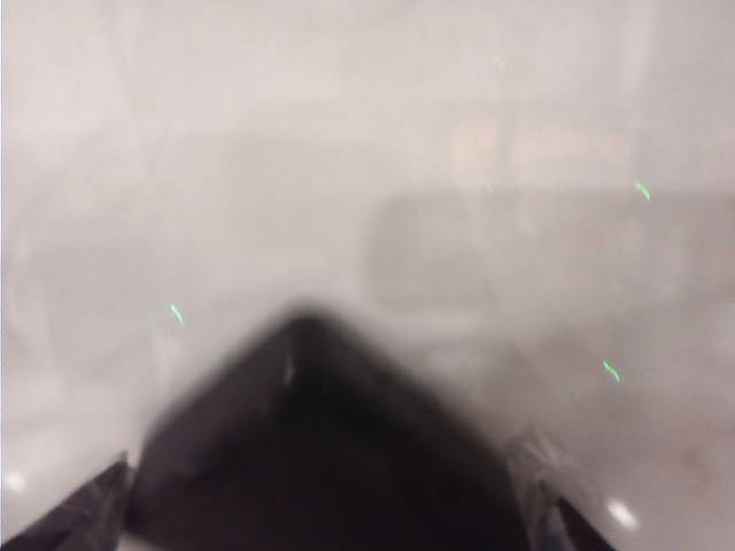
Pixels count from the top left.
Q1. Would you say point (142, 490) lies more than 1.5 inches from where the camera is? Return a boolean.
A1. True

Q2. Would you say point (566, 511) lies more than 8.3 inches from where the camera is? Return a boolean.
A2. False

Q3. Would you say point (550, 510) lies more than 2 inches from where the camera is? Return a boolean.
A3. True

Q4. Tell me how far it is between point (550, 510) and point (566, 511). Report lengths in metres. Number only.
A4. 0.003

